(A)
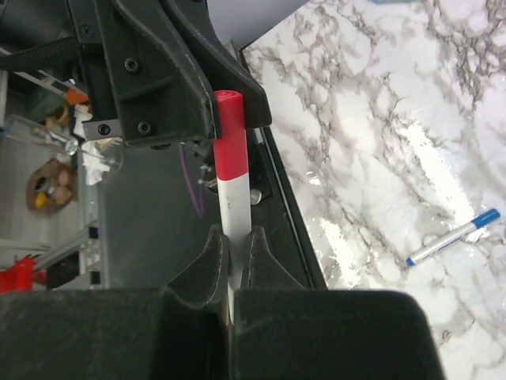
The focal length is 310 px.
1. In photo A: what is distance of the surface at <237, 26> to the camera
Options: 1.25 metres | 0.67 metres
0.67 metres
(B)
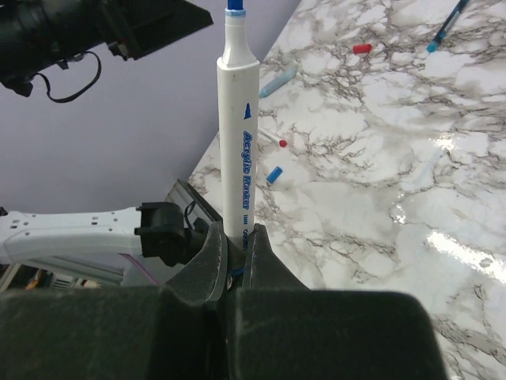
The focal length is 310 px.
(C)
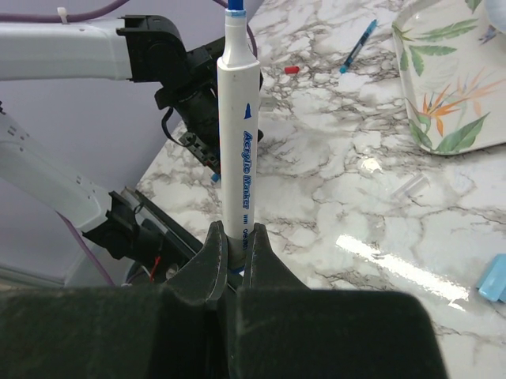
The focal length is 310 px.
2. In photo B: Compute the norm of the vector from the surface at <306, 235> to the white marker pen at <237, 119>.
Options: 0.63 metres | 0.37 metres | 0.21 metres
0.37 metres
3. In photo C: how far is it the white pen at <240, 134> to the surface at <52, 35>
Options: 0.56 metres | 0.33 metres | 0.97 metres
0.33 metres
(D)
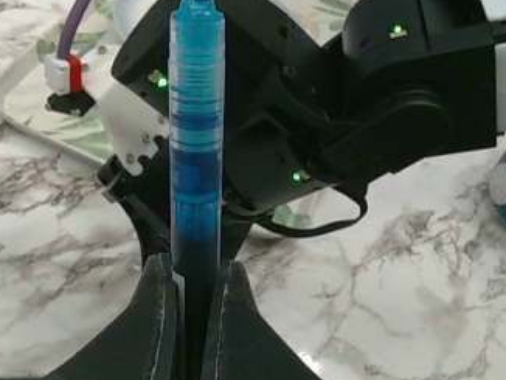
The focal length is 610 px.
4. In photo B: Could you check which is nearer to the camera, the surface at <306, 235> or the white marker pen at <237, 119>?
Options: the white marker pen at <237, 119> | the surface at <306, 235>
the white marker pen at <237, 119>
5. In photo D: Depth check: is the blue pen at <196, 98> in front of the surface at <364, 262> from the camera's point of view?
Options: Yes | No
Yes
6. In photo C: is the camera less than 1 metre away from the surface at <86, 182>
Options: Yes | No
Yes
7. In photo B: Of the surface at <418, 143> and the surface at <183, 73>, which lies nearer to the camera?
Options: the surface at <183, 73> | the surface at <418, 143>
the surface at <418, 143>
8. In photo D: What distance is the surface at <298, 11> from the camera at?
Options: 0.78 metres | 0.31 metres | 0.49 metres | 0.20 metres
0.78 metres
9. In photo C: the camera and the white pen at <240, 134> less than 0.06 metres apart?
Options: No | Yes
No
